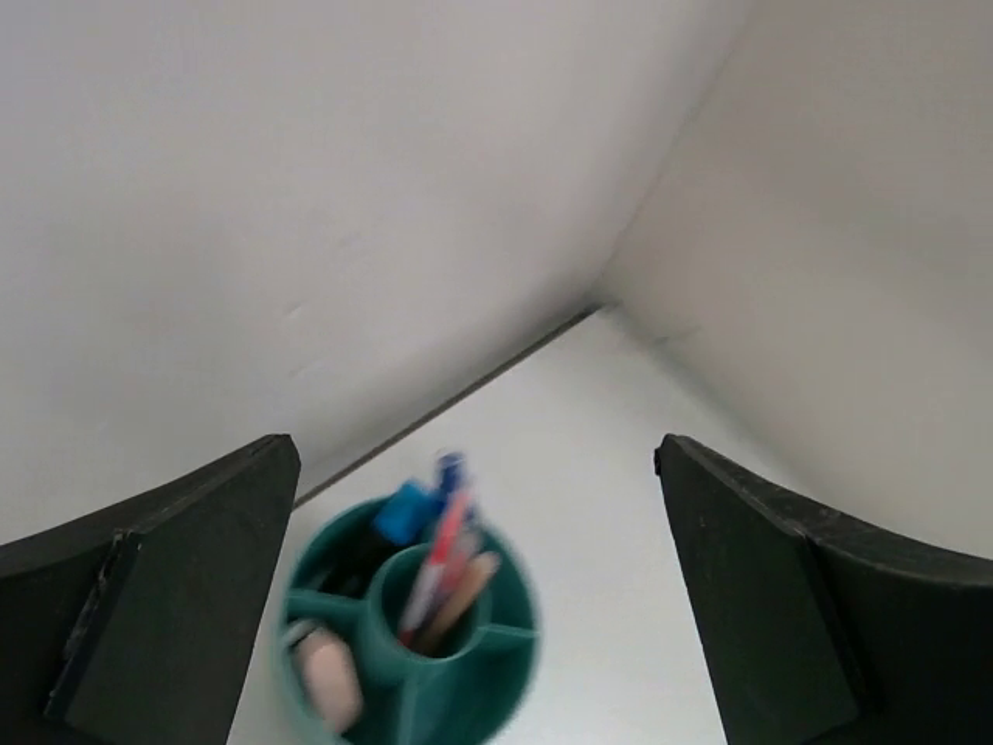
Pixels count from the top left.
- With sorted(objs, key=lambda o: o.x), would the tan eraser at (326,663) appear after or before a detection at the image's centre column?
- before
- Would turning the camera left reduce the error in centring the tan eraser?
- yes
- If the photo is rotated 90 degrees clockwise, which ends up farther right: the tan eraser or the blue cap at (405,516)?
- the blue cap
